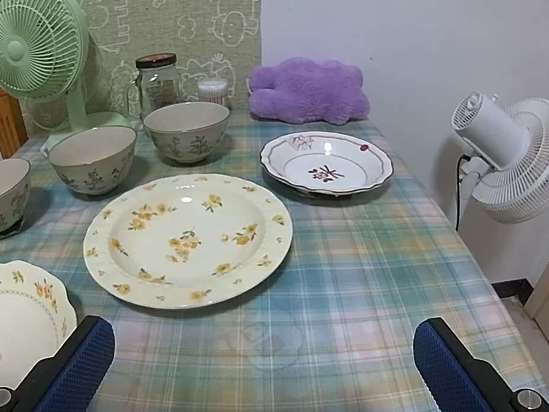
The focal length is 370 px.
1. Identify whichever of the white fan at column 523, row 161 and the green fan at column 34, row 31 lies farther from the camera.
white fan
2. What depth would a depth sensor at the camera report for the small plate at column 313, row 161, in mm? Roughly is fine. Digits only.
517
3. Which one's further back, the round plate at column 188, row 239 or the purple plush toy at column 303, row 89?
purple plush toy
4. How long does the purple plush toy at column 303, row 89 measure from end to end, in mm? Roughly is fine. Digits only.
213
